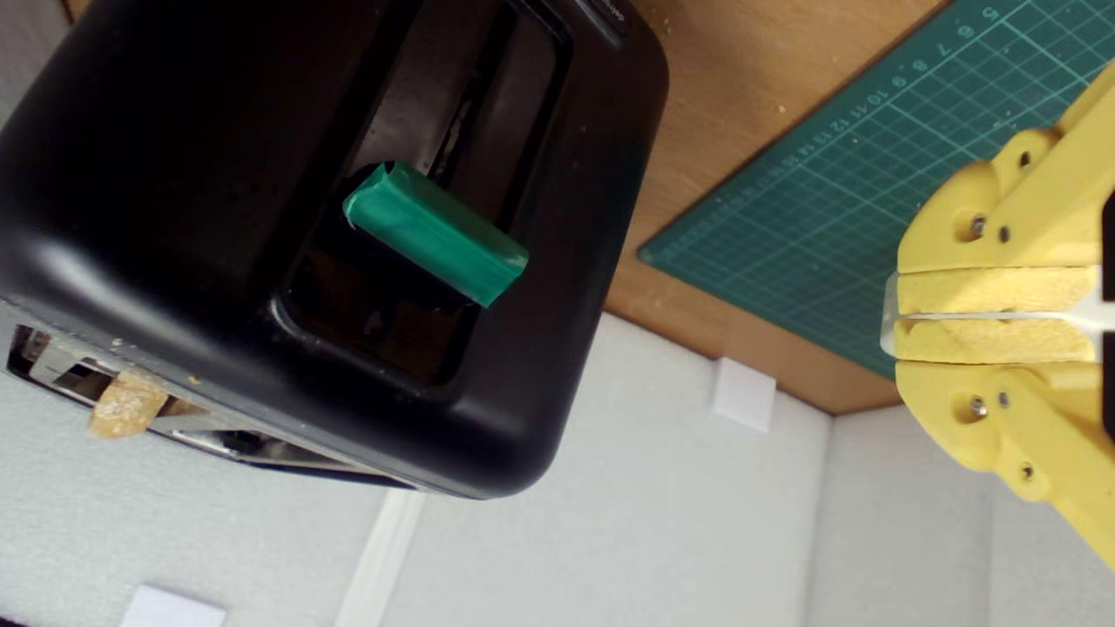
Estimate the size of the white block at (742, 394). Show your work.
True size: about 6.8 cm
Edge pixels: (734, 420), (751, 368)
Size in pixels = sqrt((751 - 734)^2 + (420 - 368)^2) = 55 px
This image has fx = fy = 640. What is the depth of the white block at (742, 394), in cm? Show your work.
Distance = focal length * true size / size in pixels = 640 * 6.8 / 55 = 79.1 cm
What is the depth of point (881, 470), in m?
0.726
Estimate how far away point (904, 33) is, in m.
0.355
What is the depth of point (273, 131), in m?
0.219
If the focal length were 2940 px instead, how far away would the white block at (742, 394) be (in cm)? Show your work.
Distance = focal length * true size / size in pixels = 2940 * 6.8 / 55 = 363.5 cm
